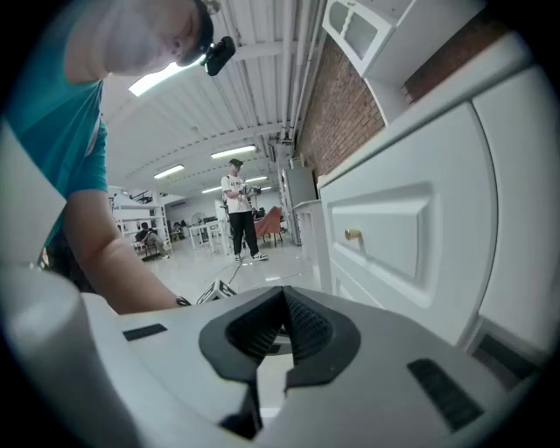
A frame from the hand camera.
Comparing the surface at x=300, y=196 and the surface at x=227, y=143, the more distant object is the surface at x=227, y=143.
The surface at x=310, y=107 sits 1.8 metres from the camera.
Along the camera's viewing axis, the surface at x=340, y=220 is 0.3 metres out.
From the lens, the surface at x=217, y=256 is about 2.7 metres away.
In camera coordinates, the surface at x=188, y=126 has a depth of 2.1 metres.
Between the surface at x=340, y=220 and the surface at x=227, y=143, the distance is 3.8 metres.
